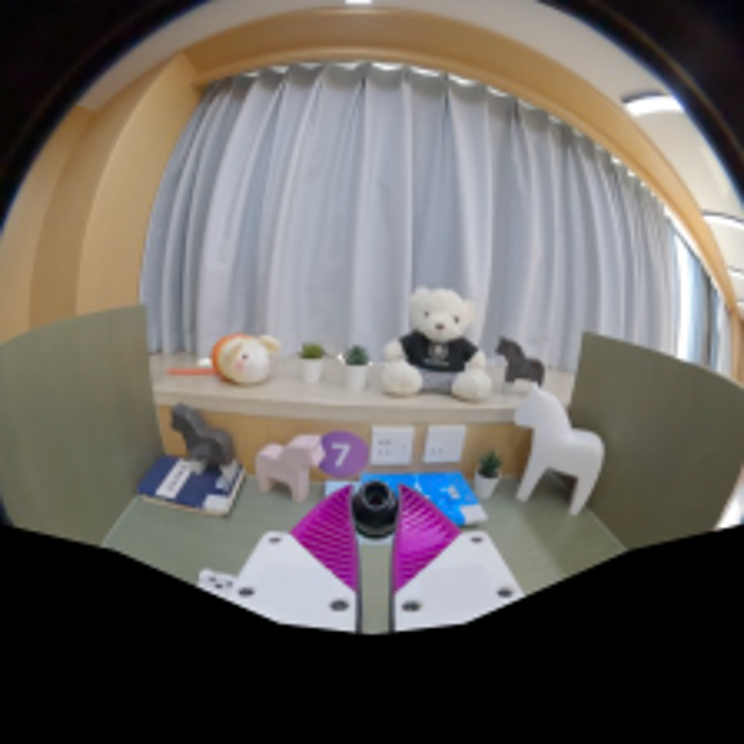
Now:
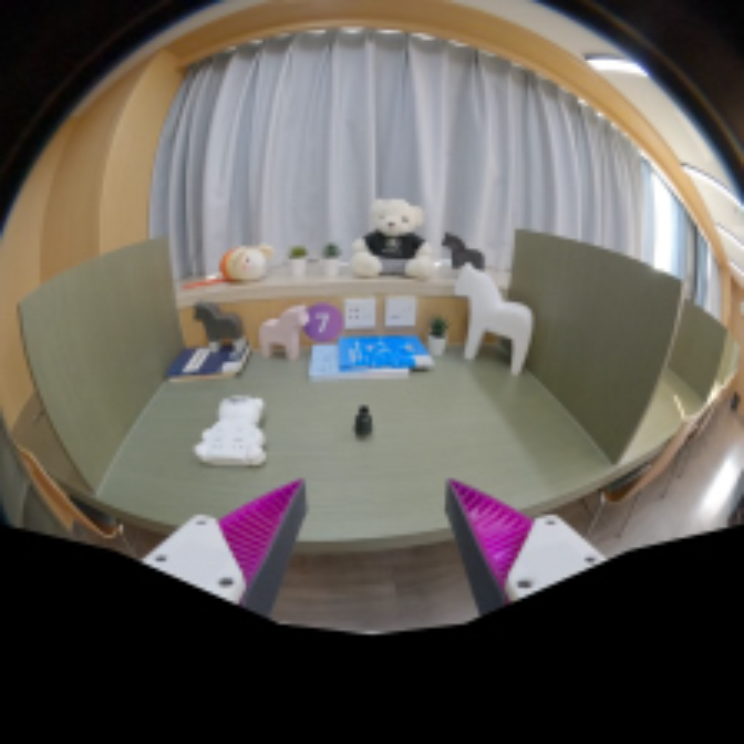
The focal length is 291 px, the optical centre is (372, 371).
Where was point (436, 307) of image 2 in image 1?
[488, 436]
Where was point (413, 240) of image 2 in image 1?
[464, 348]
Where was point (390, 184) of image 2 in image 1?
[426, 263]
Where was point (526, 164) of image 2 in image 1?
[569, 242]
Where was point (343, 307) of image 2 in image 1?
[370, 437]
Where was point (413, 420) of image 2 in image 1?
hidden
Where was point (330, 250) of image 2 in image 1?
[355, 355]
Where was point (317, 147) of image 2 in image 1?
[342, 212]
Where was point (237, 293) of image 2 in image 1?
[229, 402]
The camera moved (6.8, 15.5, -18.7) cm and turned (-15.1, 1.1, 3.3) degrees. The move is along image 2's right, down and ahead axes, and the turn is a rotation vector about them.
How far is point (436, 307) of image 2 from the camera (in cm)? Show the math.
Same point in image 1: (488, 436)
Lens distortion: too large to triangulate
Depth ~ 82.3 cm
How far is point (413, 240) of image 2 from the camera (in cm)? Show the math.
Same point in image 1: (464, 348)
Lens distortion: too large to triangulate
Depth ~ 80.2 cm
